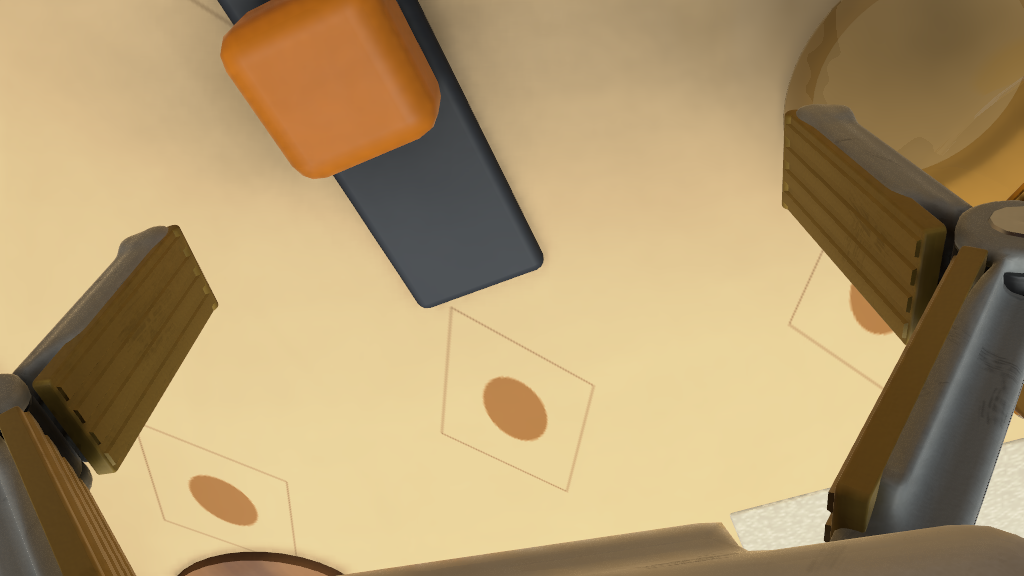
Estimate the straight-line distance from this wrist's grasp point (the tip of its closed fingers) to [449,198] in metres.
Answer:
0.059

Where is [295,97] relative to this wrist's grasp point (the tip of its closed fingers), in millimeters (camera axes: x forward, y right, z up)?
(6, -48, 30)

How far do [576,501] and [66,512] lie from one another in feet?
0.875

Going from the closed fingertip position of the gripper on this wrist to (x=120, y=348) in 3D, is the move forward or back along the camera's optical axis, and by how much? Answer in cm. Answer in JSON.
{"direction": "back", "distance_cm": 3.1}

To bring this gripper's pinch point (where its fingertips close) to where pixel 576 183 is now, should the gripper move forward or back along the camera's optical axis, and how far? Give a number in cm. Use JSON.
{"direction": "forward", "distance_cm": 5.9}

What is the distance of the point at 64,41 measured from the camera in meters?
0.200

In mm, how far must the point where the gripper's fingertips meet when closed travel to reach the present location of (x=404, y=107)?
36

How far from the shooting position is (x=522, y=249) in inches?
9.46

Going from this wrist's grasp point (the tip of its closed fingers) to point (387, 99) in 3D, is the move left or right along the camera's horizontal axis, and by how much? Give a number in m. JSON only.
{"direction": "left", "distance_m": 0.024}

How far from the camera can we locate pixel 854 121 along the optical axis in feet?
0.488

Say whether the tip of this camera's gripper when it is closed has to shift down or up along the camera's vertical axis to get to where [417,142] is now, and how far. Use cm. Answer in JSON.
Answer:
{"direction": "up", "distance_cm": 2.6}

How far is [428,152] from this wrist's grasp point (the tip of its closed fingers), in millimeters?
55

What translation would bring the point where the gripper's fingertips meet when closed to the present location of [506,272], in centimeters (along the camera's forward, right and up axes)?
(7.5, 0.5, -1.3)

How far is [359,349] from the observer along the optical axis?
27.3 cm

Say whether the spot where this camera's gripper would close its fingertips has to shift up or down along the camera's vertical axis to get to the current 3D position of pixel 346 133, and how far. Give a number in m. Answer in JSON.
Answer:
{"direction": "up", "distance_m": 0.022}

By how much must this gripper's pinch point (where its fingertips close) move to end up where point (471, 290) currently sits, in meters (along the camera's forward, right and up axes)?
(0.080, -0.007, -0.019)

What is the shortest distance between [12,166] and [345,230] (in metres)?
0.105

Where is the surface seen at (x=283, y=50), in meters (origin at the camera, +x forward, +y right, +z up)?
(0.170, -0.056, 0.058)

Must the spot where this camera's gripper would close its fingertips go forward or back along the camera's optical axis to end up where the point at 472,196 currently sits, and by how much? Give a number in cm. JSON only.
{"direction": "forward", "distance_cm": 5.6}

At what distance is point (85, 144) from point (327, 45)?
0.338 ft
